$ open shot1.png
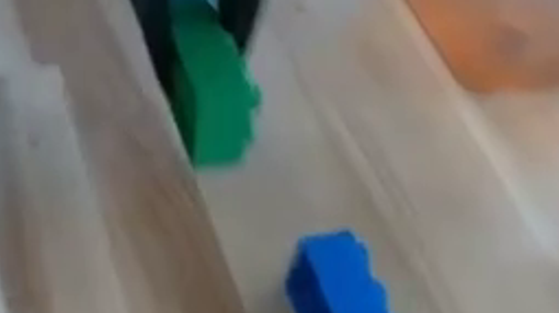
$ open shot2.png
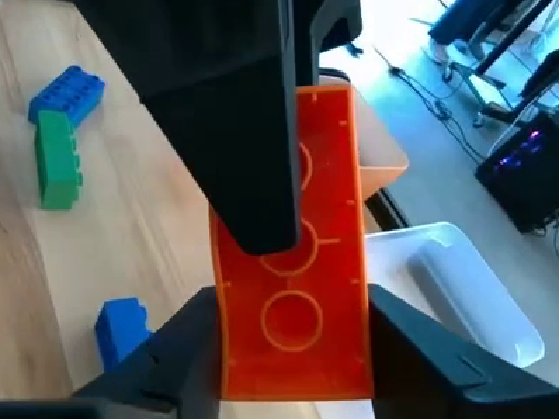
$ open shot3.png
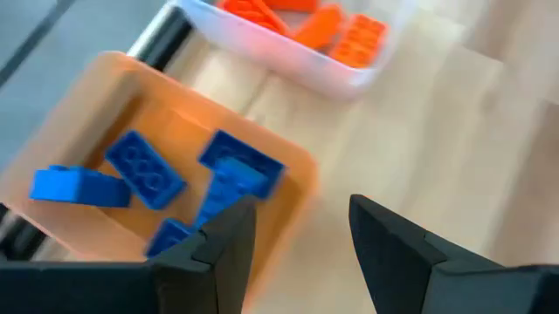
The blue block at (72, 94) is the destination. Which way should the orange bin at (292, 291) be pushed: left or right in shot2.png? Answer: left
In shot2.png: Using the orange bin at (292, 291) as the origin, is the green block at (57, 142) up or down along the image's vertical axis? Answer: up
